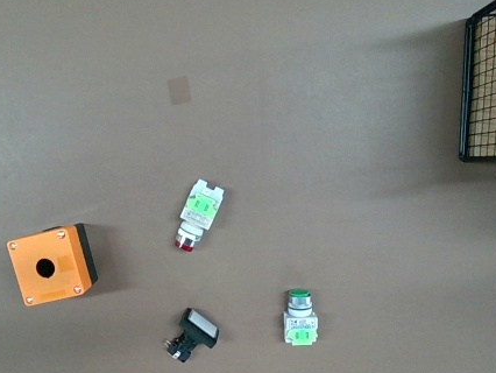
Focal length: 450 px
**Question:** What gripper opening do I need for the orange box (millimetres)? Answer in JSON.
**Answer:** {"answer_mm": 86}

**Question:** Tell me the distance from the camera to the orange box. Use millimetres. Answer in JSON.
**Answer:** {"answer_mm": 503}

